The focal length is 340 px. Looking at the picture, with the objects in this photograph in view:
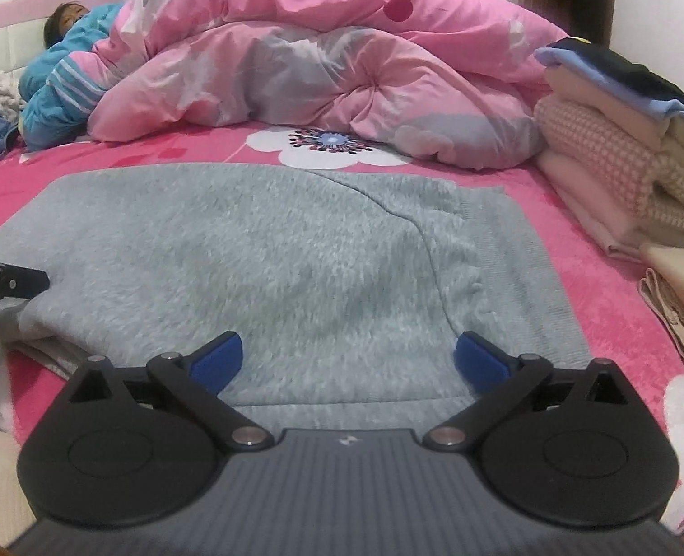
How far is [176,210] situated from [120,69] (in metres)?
0.463

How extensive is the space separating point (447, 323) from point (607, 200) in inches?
12.26

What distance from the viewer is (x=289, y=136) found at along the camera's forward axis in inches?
19.01

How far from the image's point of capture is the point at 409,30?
0.426m

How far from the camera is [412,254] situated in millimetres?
186

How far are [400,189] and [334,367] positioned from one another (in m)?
0.148

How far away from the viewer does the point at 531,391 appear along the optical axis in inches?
2.75

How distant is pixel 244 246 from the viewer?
20.1 centimetres

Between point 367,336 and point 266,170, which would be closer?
point 367,336

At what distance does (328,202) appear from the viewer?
0.235 metres

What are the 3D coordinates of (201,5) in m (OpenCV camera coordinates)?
(-0.238, -0.449, 0.389)

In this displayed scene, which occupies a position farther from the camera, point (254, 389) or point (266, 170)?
point (266, 170)

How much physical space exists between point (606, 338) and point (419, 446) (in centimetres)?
23.7

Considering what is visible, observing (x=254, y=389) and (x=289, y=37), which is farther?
(x=289, y=37)

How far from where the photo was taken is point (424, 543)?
0.034 metres

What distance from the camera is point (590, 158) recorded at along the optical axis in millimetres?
311

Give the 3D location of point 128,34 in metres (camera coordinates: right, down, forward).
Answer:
(-0.360, -0.398, 0.366)

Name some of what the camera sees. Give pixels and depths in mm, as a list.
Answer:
- pink quilt (319,72): 447 mm
- grey garment (261,270): 185 mm
